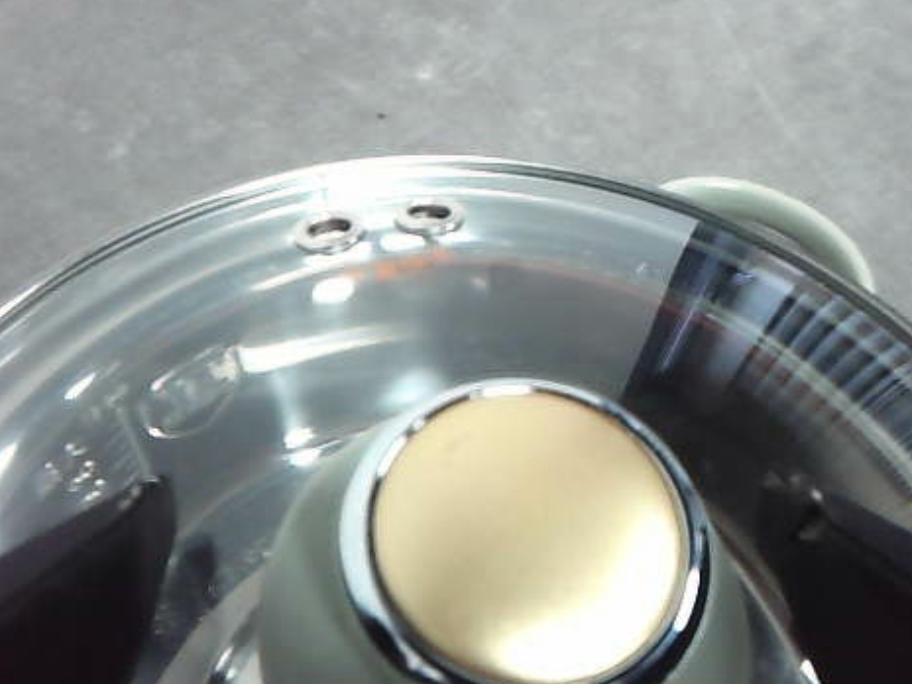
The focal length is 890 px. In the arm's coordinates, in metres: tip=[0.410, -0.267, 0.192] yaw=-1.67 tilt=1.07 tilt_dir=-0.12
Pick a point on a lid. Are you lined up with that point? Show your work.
Lid: at (207, 356)
Spot straight below the gripper: (468, 498)
Gap right in the image ≈ -0.058 m
Gap up in the image ≈ 0.061 m
Image right, in the arm's axes = (cos(yaw), sin(yaw)) = (cos(-1.67), sin(-1.67)) = (-0.099, -0.995)
Image up, in the arm's axes = (-sin(yaw), cos(yaw)) = (0.995, -0.099)
Move = gap right · image right + gap up · image up = -0.058 · (-0.099, -0.995) + 0.061 · (0.995, -0.099) = (0.066, 0.052) m
Target = tip + move = (0.410, -0.267) + (0.066, 0.052) = (0.476, -0.215) m
Distance to move = √(0.066² + 0.052²) = 0.084 m
Lined up (within 0.02 m)? 0.084 ≥ 0.02, so no
